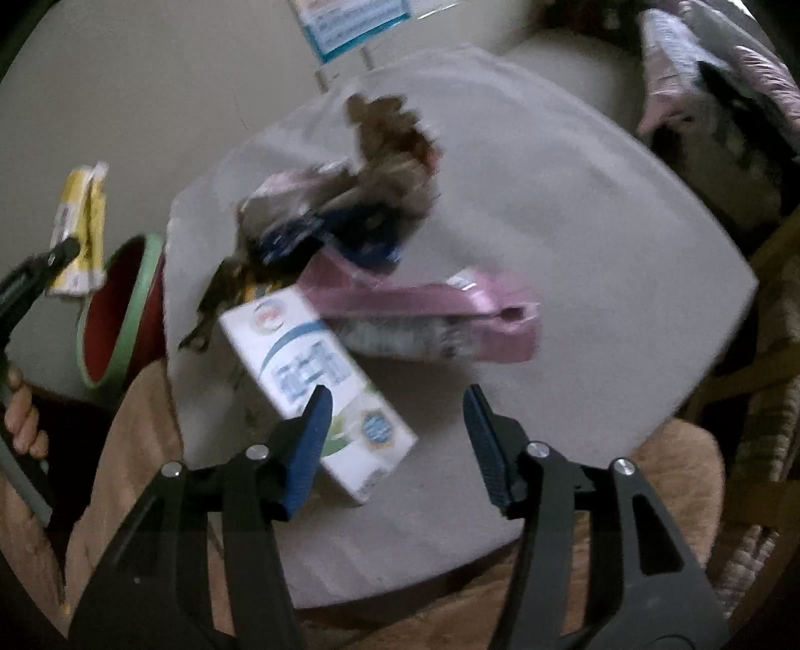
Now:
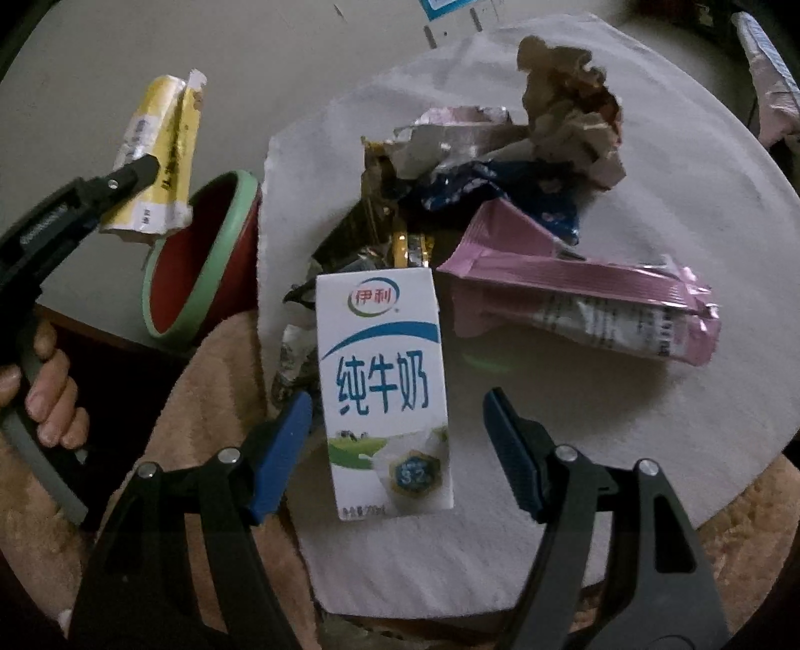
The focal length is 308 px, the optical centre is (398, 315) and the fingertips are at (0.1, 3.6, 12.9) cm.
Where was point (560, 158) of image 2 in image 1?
[374, 200]
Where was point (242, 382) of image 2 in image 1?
[161, 417]
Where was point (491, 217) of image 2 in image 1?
[317, 260]
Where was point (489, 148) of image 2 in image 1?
[323, 199]
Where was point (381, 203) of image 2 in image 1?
[236, 262]
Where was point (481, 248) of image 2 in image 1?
[307, 287]
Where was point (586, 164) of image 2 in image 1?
[397, 200]
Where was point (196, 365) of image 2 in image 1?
[127, 406]
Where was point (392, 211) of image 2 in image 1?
[244, 267]
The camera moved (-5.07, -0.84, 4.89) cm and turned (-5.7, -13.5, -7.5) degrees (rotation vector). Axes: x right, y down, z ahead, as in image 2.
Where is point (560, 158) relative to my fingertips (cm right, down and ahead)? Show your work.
In image 1: (374, 200)
Lens distortion: too large to triangulate
Estimated depth ≈ 14.8 cm
Right of the camera ≈ 9.7 cm
Down from the camera ≈ -9.4 cm
Offset = (right, down, depth) - fingertips = (9.7, -9.4, 14.8) - (0.1, 3.6, 12.9) = (9.6, -13.0, 1.9) cm
Between the fingers? no
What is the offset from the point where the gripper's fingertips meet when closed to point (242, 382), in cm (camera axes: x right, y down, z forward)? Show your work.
In image 1: (161, 417)
Lens distortion: too large to triangulate
Estimated depth ≈ 21.3 cm
Right of the camera ≈ -12.0 cm
Down from the camera ≈ 5.2 cm
Offset = (right, down, depth) - fingertips = (-12.0, 5.2, 21.3) - (0.1, 3.6, 12.9) = (-12.1, 1.6, 8.4) cm
Between the fingers? no
